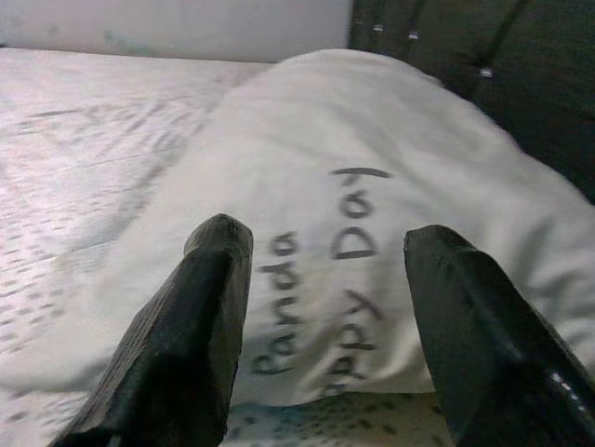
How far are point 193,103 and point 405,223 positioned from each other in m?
0.786

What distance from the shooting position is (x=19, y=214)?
1.484ft

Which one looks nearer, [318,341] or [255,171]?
[318,341]

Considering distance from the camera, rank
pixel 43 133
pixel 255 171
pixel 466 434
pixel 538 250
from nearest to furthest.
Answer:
pixel 466 434 < pixel 538 250 < pixel 255 171 < pixel 43 133

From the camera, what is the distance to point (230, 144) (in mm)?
299

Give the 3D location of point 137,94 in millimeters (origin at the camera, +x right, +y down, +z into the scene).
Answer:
(-392, -307, 930)

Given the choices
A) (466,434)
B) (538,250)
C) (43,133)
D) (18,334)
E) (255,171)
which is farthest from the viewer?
(43,133)

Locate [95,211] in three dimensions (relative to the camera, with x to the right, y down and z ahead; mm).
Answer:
(-251, -9, 472)

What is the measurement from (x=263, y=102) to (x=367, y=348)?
24.2cm

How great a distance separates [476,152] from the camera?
263 millimetres

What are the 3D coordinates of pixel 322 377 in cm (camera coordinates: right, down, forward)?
(1.5, 9.2, 22.1)

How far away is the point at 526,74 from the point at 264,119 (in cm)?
26.7

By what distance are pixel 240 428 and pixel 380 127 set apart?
23.1 cm

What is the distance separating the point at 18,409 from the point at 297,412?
18.6cm

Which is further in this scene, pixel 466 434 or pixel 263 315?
pixel 263 315

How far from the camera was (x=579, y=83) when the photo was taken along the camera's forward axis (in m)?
0.309

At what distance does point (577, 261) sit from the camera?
19.5 cm

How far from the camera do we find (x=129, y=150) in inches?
25.23

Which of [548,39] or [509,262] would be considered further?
[548,39]

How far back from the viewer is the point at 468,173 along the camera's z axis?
23.4cm

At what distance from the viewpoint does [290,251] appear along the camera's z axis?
21.8 cm

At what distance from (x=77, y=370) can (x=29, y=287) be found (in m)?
0.176

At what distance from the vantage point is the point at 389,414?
267 millimetres
